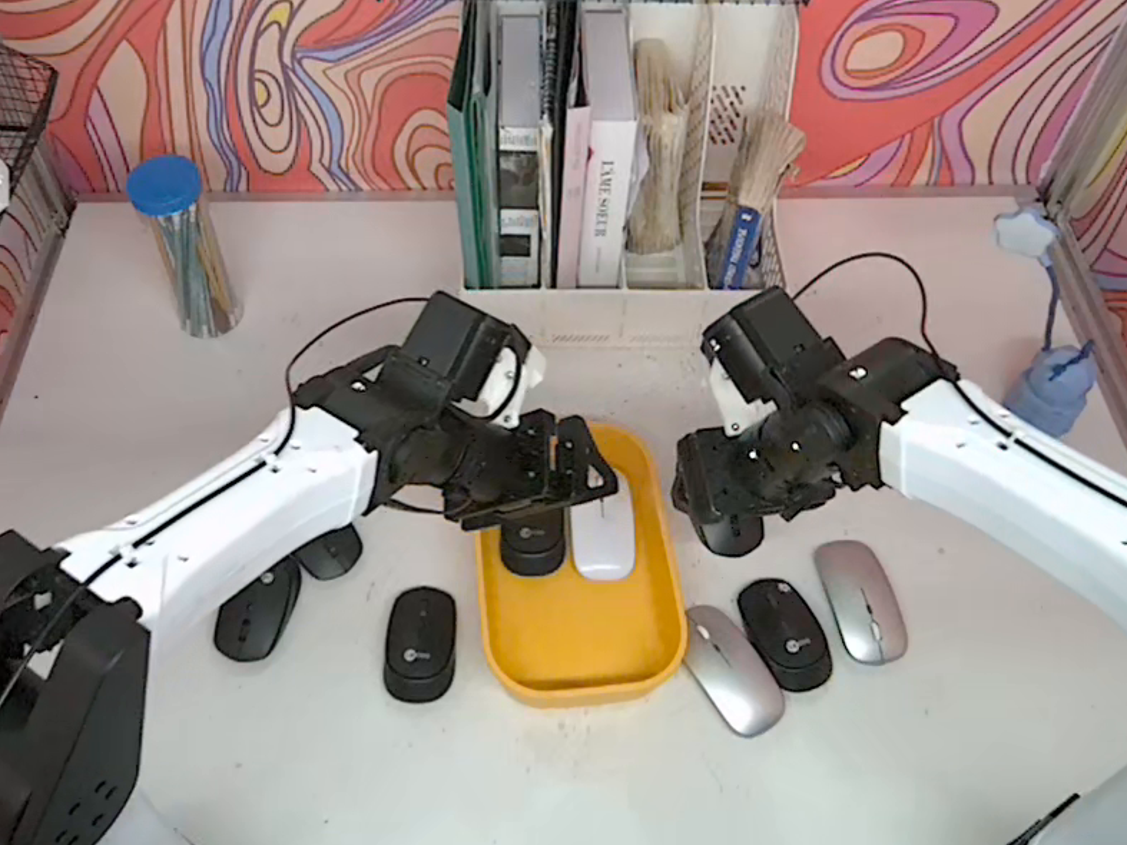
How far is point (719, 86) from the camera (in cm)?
114.5
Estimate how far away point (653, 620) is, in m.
0.905
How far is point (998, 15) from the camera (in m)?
1.097
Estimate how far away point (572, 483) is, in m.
0.741
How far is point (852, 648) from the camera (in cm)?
89.4
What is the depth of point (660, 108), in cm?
103.9
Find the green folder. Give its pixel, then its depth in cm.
(474, 113), 88.3 cm
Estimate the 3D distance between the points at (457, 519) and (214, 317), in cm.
43.1
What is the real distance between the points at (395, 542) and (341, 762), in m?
0.188
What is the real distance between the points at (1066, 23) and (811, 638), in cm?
70.0
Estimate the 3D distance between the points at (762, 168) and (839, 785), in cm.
52.8
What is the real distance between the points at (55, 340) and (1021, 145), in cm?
111.9
